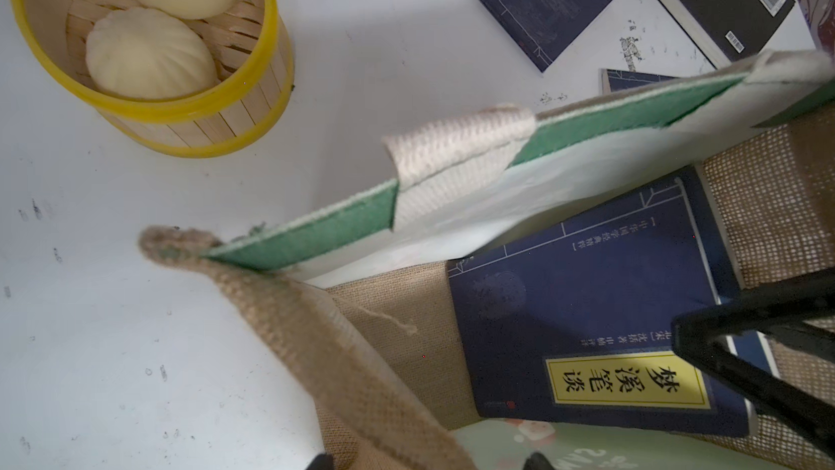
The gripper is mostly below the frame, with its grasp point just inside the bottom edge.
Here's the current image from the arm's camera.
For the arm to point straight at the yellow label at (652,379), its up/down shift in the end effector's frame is 5.3 cm down.
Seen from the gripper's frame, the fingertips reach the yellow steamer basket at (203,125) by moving 16.8 cm left, 6.8 cm up and 21.3 cm forward.
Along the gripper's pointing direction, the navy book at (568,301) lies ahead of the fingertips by 13.8 cm.
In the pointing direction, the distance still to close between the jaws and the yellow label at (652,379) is 9.2 cm.
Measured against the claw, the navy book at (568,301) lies right.
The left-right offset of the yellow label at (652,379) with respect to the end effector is 13.4 cm right.
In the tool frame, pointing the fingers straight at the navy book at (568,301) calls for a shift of 9.7 cm right and 3.1 cm down.
